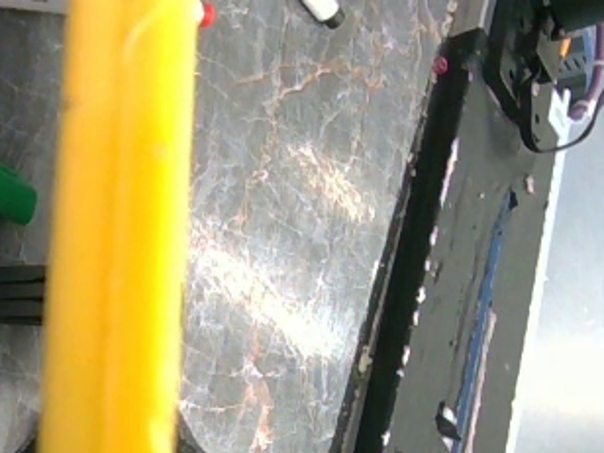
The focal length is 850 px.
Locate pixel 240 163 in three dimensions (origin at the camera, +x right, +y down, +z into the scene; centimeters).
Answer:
(-2.4, -2.3, 32.4)

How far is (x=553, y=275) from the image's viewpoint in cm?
56.8

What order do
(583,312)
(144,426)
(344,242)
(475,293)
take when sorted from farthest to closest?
(583,312)
(475,293)
(344,242)
(144,426)

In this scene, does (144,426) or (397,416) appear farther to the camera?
(397,416)

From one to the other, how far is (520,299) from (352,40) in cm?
20.1

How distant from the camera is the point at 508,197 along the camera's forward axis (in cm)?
52.1

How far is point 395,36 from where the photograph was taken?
434 mm

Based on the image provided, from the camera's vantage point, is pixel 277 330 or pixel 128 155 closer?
pixel 128 155

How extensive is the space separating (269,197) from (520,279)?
234 millimetres

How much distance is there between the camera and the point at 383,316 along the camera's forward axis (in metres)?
0.413

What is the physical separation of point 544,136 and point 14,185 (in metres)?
0.404

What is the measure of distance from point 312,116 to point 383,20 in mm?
85

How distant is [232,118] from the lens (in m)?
0.322

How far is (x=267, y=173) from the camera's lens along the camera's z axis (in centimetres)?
33.8

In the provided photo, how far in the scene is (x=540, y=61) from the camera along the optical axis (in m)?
0.560

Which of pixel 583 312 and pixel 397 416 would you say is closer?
pixel 397 416

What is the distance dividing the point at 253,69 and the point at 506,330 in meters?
0.242

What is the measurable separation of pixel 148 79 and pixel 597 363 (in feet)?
1.978

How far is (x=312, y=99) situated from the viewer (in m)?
0.369

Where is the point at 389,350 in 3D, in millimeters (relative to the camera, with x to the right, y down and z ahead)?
(38, 58, 409)

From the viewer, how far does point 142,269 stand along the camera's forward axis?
6.4 centimetres

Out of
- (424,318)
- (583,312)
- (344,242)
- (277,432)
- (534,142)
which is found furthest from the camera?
(583,312)

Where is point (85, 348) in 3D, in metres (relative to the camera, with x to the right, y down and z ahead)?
(-0.016, 0.009, 0.063)
